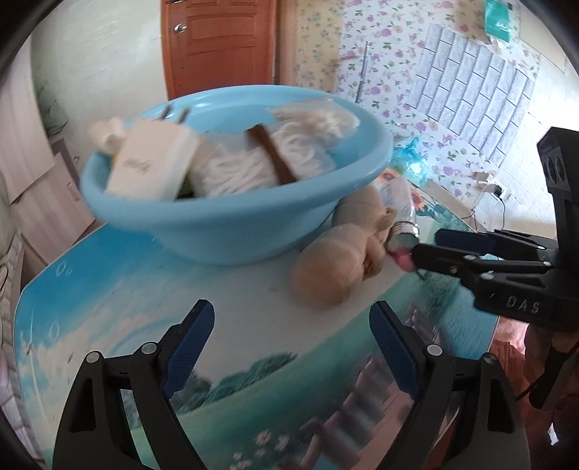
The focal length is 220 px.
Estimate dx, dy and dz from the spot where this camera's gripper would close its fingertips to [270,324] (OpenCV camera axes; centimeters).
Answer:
(-1.4, 2.2, 1.5)

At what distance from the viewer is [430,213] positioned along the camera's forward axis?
233mm

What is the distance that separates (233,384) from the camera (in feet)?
0.382

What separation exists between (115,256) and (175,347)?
0.169m

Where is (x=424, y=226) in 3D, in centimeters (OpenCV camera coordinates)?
(15.0, -1.8, 21.7)

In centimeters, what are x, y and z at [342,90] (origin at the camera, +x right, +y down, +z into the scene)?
(36.2, -106.1, 126.3)

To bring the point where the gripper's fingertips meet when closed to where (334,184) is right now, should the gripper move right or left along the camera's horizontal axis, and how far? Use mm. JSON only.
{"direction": "right", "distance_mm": 19}

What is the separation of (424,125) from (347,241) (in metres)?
1.333

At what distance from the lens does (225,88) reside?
22.8 cm

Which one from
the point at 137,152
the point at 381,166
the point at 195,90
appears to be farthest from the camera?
the point at 195,90

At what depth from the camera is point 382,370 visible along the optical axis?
124 mm

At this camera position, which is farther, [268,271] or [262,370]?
[268,271]

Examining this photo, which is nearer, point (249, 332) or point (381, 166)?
point (381, 166)

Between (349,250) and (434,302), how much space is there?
0.102m

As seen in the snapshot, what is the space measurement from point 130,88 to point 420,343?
64.45 inches

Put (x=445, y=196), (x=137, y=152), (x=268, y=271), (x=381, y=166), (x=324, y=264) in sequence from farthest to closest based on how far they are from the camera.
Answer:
(x=445, y=196) → (x=268, y=271) → (x=324, y=264) → (x=381, y=166) → (x=137, y=152)

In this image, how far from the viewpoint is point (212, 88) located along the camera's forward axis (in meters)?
1.266

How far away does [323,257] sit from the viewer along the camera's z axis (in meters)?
0.131

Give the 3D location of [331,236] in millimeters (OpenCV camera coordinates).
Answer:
(26, -4, 139)

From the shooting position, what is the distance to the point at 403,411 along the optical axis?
0.103m

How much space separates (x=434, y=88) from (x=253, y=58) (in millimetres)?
1310

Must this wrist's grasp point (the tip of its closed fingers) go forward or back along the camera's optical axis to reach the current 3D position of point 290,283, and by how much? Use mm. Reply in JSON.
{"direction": "forward", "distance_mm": 36}

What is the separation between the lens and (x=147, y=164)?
8.7 cm

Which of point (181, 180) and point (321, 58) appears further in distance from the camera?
point (321, 58)

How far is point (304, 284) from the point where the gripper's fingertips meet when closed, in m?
0.017

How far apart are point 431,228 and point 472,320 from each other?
0.370 feet

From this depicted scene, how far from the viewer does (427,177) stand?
42.22 inches
